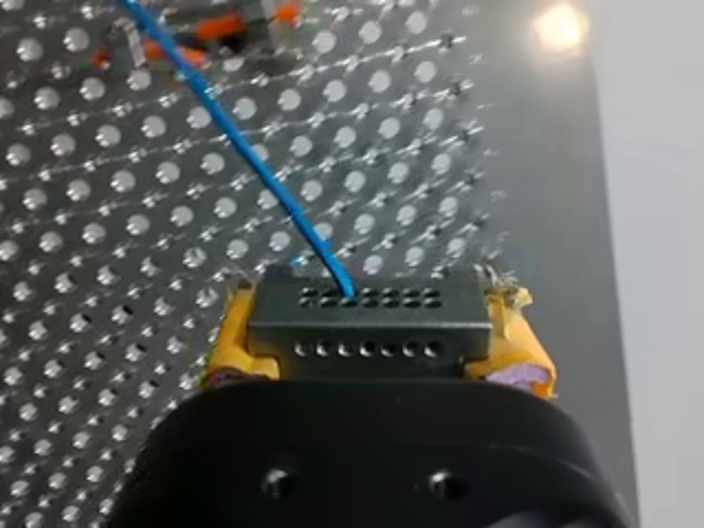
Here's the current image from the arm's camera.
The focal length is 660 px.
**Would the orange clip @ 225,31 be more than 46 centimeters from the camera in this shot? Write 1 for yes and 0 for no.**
0

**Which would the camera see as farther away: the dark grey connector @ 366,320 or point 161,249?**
Farther: point 161,249

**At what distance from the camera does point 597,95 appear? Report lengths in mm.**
Roughly 314 millimeters.

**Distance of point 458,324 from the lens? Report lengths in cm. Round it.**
The camera is 12 centimeters from point 458,324.

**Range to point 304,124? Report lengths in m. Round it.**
About 0.32 meters.

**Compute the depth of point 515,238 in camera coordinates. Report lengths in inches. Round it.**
It's 13 inches away.

